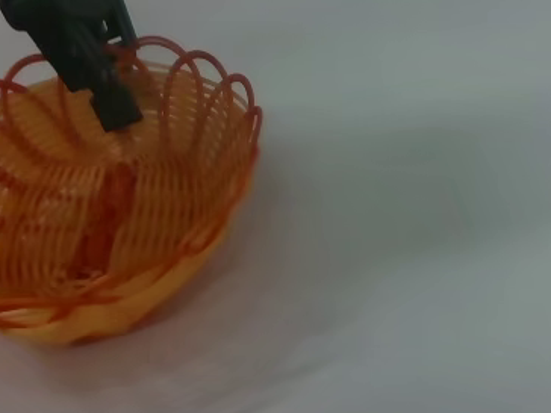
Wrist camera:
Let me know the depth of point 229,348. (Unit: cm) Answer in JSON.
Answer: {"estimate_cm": 34.4}
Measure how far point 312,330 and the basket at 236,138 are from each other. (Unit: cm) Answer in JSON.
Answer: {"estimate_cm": 10.7}
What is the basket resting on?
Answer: A plain, whitish surface
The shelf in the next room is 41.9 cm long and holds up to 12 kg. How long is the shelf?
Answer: The shelf is 41.9 cm long.
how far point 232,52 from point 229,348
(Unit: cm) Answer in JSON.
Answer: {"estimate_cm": 25.6}
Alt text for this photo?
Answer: A black gripper reaches over an orange woven basket on a pale surface.
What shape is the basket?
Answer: Round bowl with looped rim
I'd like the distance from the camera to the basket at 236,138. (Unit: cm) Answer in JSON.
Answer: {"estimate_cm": 41.5}
